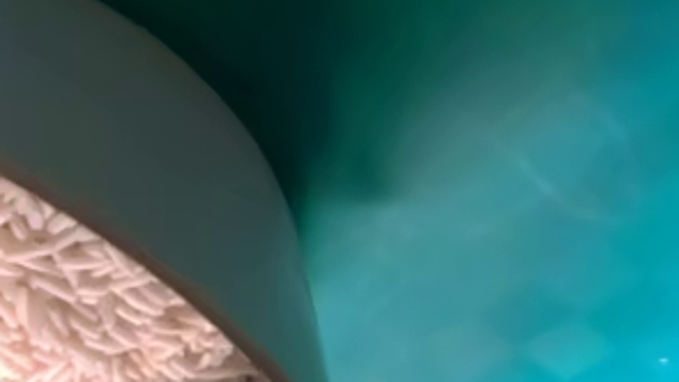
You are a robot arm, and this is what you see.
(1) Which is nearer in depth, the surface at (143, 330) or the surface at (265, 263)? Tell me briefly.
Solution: The surface at (265, 263) is nearer the lens.
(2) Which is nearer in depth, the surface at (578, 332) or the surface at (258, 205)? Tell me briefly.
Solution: The surface at (258, 205) is nearer the lens.
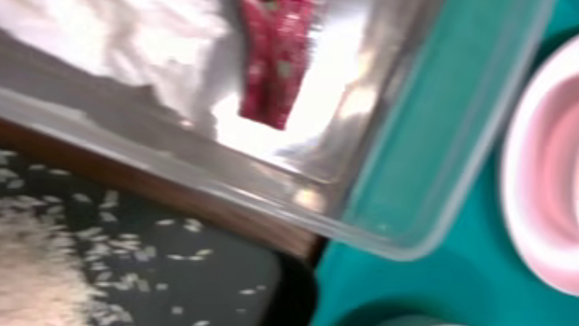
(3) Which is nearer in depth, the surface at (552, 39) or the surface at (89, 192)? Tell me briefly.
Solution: The surface at (89, 192) is nearer the lens.
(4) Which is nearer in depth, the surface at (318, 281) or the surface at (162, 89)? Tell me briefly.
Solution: The surface at (162, 89) is nearer the lens.
